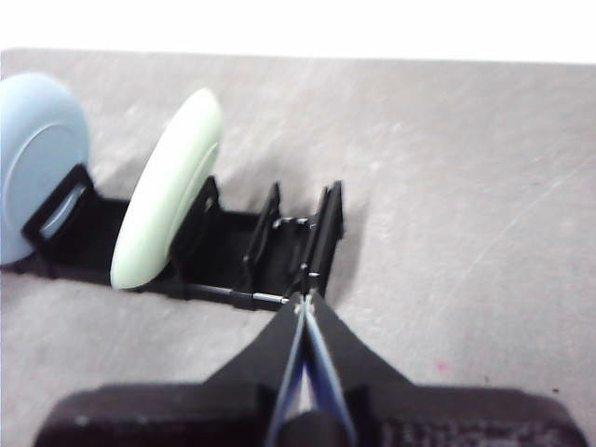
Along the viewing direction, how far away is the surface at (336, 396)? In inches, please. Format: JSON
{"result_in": 3.1}
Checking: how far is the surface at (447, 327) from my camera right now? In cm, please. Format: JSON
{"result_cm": 38.3}
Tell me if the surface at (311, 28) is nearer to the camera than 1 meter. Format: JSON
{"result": true}
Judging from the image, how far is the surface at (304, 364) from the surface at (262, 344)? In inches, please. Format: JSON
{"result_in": 1.0}
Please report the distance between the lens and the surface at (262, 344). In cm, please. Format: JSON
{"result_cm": 9.4}
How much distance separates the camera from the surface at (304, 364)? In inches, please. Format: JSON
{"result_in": 4.5}
